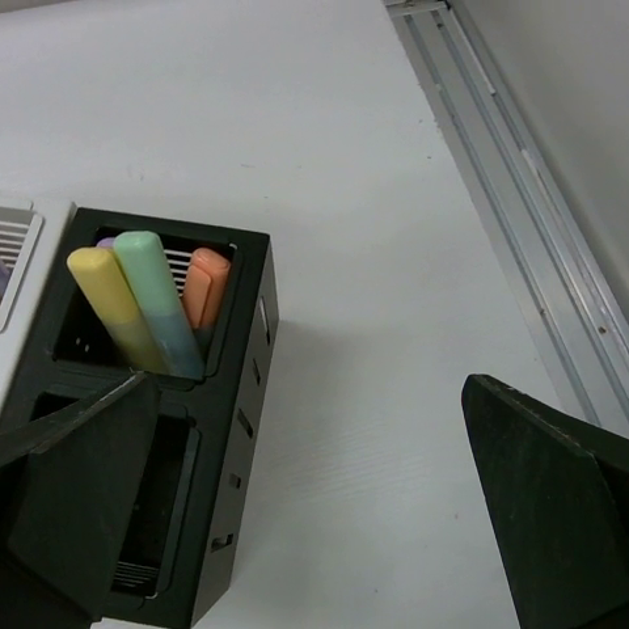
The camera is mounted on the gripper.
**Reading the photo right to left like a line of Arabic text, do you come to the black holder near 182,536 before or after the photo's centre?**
After.

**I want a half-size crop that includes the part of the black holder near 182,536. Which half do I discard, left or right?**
Right.

